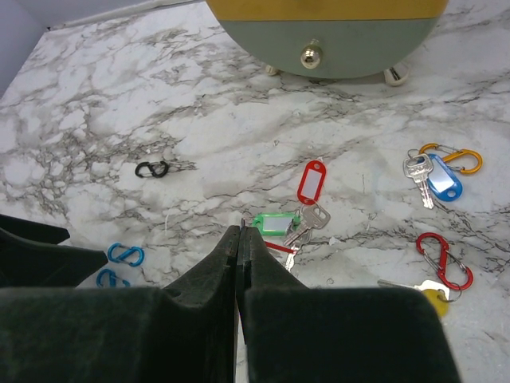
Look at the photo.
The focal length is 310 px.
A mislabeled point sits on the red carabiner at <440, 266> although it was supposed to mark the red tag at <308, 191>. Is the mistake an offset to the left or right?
right
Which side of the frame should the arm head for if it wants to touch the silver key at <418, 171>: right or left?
right
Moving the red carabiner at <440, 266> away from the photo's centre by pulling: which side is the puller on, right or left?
right
